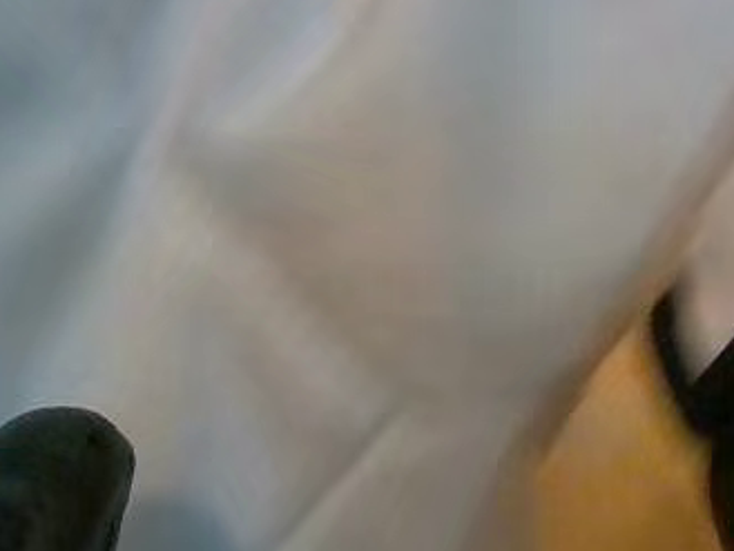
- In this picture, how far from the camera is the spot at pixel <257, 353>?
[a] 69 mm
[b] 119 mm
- b
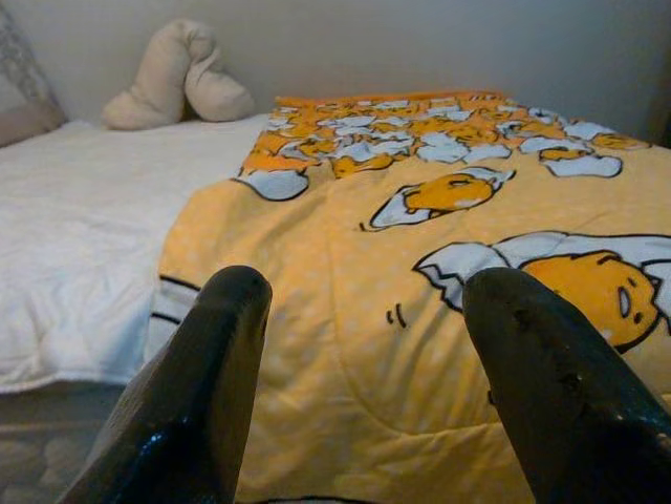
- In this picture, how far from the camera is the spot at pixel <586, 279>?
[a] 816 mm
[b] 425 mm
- b
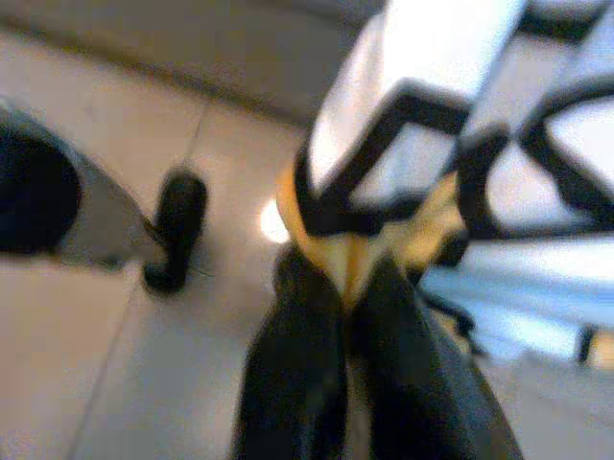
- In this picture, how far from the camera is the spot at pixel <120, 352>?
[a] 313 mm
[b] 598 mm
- b
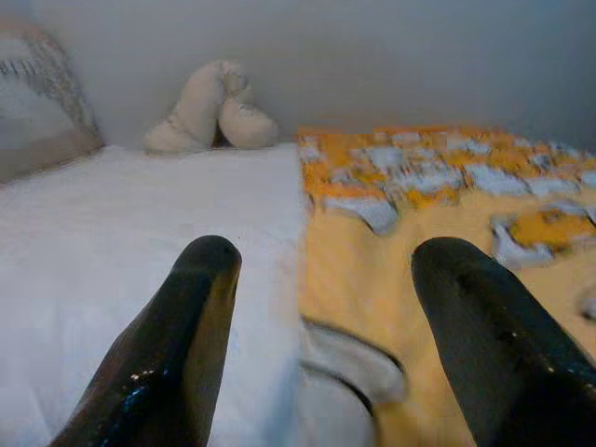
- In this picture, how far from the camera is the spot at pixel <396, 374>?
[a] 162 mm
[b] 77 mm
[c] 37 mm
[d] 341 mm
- d
